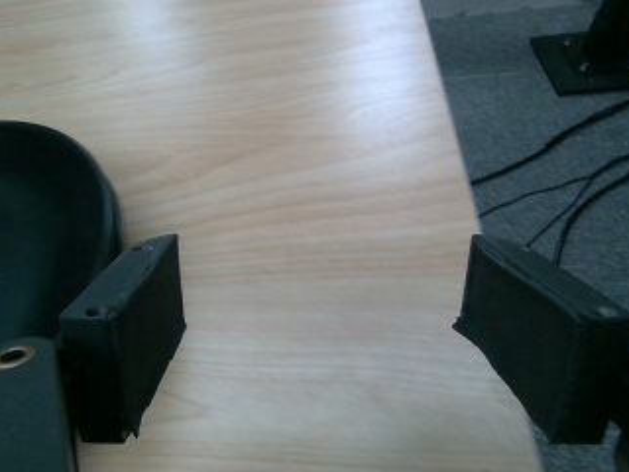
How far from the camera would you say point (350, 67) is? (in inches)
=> 10.1 in.
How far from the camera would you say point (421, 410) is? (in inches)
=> 5.3 in.
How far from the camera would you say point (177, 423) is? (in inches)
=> 5.6 in.
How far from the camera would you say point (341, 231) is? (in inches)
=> 7.2 in.
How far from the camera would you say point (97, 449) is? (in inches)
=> 5.3 in.
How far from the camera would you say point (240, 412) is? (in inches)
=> 5.6 in.
